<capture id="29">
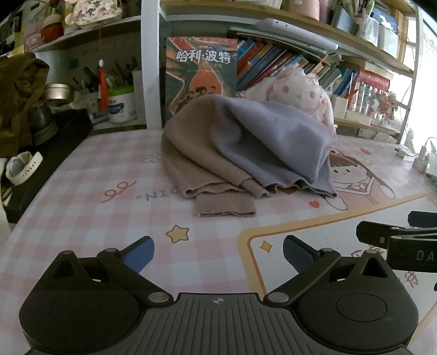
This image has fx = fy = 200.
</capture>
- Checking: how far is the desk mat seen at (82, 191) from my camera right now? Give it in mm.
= 271
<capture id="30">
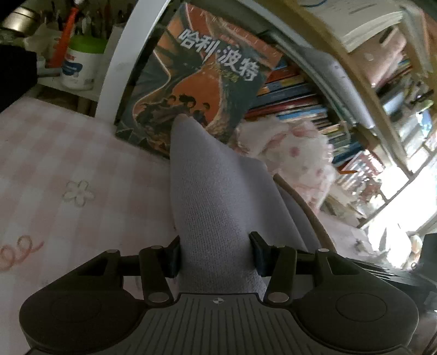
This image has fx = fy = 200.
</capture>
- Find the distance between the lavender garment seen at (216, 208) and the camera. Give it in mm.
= 136
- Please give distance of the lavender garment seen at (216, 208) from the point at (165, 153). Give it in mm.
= 203
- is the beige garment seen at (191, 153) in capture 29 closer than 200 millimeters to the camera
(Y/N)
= N
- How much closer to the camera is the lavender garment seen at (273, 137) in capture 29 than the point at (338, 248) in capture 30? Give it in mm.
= 183
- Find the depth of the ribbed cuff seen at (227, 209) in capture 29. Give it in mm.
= 249
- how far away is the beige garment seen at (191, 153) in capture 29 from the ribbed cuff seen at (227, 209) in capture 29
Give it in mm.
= 114
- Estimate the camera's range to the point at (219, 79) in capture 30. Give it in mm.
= 261
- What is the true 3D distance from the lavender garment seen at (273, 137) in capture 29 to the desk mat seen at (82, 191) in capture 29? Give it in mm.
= 305
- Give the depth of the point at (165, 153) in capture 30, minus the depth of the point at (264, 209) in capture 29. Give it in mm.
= 49
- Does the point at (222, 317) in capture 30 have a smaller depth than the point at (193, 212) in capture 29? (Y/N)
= Y
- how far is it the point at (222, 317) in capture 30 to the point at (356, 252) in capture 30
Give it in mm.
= 660
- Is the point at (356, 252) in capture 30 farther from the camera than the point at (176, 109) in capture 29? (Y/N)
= Y
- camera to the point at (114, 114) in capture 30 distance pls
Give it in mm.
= 285
